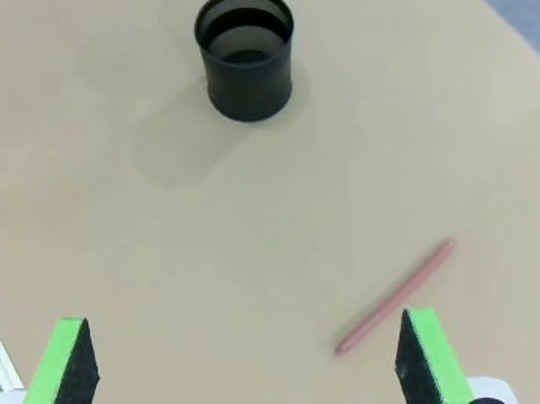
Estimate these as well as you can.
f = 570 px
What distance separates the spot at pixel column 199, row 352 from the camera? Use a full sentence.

The camera is separated from the spot at pixel column 199, row 352 by 18.3 in.

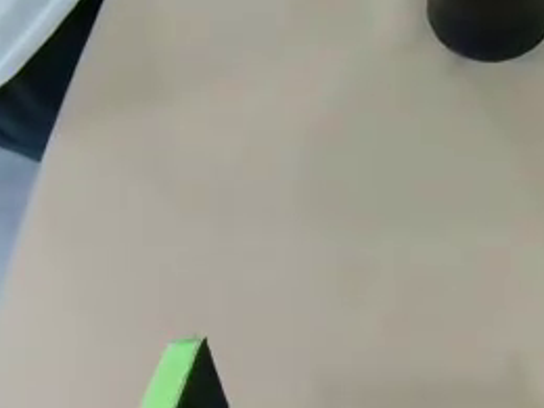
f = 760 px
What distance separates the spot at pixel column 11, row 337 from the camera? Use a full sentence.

The camera is separated from the spot at pixel column 11, row 337 by 19.3 in.

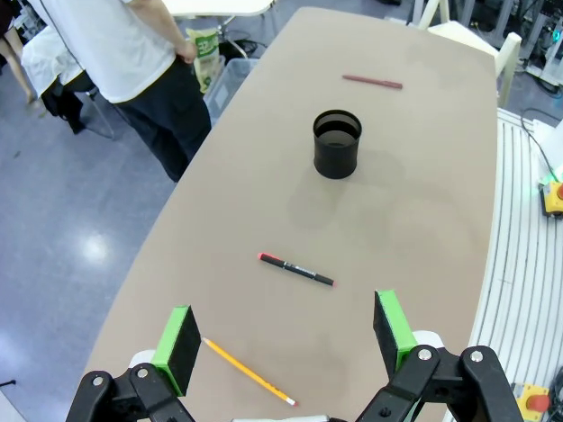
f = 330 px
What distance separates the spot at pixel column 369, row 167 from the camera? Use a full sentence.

The camera is separated from the spot at pixel column 369, row 167 by 23.7 in.

